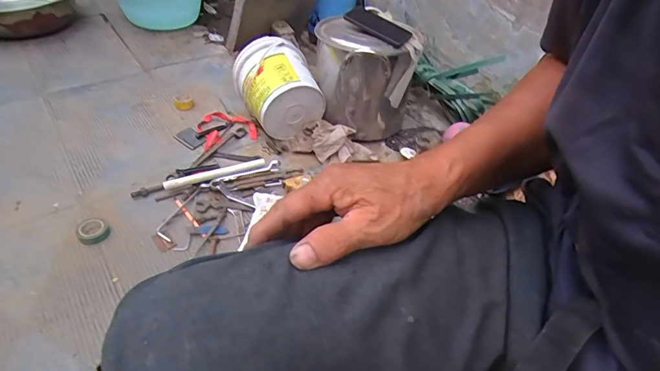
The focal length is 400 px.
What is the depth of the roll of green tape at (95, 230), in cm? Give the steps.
Edge pixels: (75, 231), (110, 231)
Physical span ≈ 7.0 cm
Span in the image = 110 - 75 = 35 px
Depth = focal length × physical span / span in the image = 400 × 7.0 / 35 = 80.0 cm
